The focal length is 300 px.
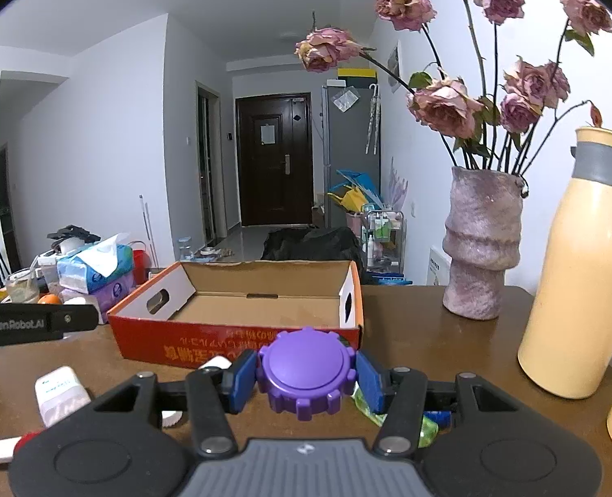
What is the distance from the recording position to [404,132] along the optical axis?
189.4 cm

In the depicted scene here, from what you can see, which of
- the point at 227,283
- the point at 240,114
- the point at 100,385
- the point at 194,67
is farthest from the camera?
the point at 240,114

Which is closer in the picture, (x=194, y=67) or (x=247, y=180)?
(x=194, y=67)

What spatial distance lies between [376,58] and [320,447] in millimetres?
3357

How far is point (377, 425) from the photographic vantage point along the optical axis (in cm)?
25.1

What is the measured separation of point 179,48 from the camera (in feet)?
8.193

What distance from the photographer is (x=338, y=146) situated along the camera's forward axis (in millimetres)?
2872

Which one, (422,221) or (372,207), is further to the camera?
(372,207)

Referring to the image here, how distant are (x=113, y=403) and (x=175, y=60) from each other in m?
3.390

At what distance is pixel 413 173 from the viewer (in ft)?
5.733

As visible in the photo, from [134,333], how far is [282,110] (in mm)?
4654

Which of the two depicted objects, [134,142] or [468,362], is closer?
[468,362]

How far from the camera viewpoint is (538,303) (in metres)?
0.290

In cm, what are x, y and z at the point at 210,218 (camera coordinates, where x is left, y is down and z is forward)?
(124.8, -40.8, 384.6)

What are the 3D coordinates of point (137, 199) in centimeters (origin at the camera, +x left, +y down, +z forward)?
(161.8, -51.7, 259.3)

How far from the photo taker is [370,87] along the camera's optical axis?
8.850 feet

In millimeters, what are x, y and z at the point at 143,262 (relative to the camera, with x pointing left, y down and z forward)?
(1595, 103, 2678)

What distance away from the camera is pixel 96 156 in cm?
246.2

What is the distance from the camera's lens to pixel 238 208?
4818mm

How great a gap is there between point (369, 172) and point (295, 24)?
2.047 metres

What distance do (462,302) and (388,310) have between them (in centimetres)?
12.8

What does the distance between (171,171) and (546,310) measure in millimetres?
2996

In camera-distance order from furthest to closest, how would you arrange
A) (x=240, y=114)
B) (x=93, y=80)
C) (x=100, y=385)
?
(x=240, y=114) > (x=93, y=80) > (x=100, y=385)
